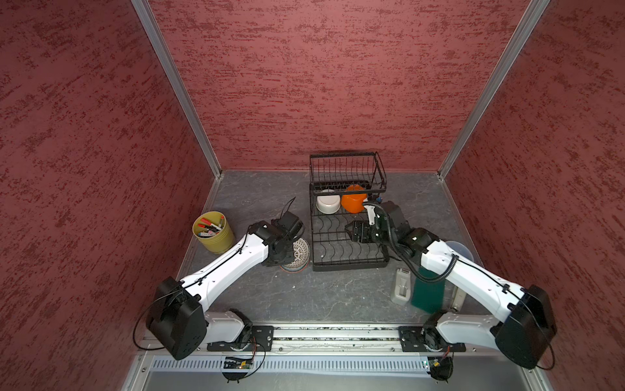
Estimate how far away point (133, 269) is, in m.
0.711
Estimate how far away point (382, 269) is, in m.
0.907
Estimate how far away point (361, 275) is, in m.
0.893
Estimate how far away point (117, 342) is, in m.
0.654
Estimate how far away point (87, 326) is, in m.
0.570
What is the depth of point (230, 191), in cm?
115.8
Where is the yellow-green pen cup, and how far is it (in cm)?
(211, 228), 90.4 cm
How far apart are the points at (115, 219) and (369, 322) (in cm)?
82.2
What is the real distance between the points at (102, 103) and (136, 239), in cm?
38.9
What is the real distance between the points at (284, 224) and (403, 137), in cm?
75.6
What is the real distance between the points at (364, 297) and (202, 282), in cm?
58.6
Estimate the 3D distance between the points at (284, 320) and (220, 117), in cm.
85.5
